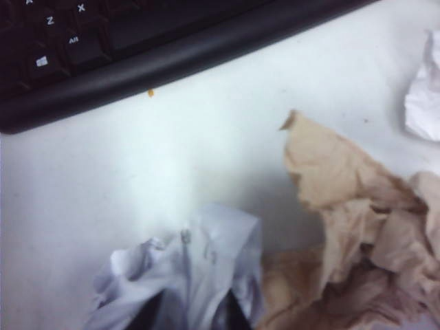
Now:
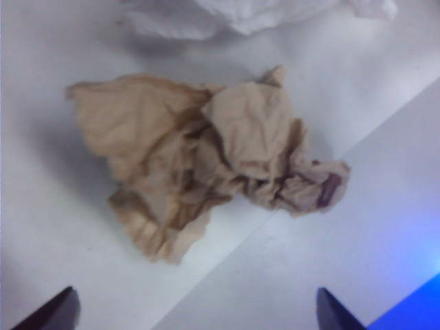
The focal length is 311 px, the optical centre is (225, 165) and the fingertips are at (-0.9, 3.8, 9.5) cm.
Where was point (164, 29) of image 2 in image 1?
[432, 130]
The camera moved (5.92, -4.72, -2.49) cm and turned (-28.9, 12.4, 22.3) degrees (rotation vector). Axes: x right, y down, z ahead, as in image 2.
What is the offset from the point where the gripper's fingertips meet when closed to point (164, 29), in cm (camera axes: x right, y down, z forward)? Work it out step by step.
Match in image 1: (432, 130)
Lens distortion: small
Corrected for the turn = (432, 130) rotated by (28.9, -12.4, -22.3) degrees = (323, -119)
Parallax in x = 323 - 164 = 159 px
Pixels from centre = 323 - 225 = 98 px
Depth = (focal length * move right - pixels from centre * move ahead) / parallax = (311 * 5.92 - 98 * (-2.49)) / 159 = (1841.12 - (-244.02)) / 159 = 2085.14 / 159 = 13.1 cm
Right of the camera = (x - centre x) * depth / focal length = (164 - 225) * 13.1 / 311 = -2.6 cm
Down from the camera = (y - centre y) * depth / focal length = (29 - 165) * 13.1 / 311 = -5.7 cm
Offset = (right, down, depth) - fingertips = (-2.6, -5.7, 13.1) - (-0.9, 3.8, 9.5) = (-1.7, -9.5, 3.6) cm
Between the fingers? no
